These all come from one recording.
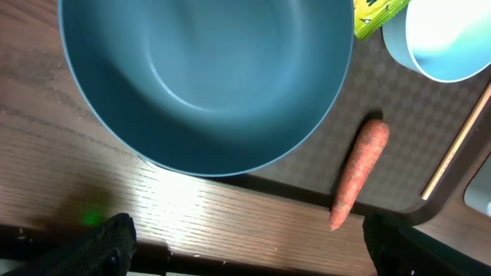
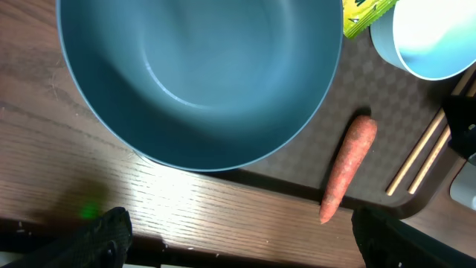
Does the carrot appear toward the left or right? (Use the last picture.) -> right
